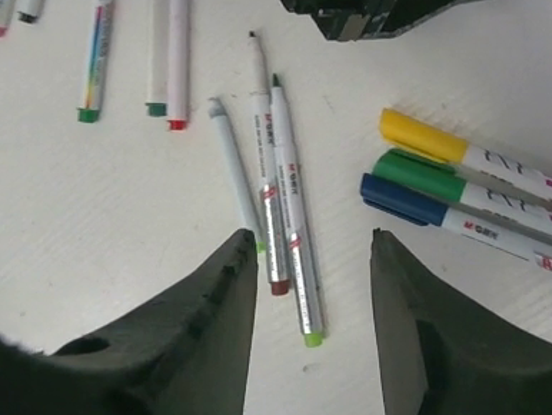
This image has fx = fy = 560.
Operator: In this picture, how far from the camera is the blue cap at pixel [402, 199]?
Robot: Looks like 25 centimeters.
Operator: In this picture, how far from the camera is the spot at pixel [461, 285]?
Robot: Looks like 26 centimeters.
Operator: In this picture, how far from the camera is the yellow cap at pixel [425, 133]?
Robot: Looks like 24 centimeters.
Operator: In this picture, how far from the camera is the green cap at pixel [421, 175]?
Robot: Looks like 25 centimeters.
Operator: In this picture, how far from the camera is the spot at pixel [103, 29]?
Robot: Looks like 30 centimeters.
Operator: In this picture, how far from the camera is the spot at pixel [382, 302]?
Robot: Looks like 13 centimeters.
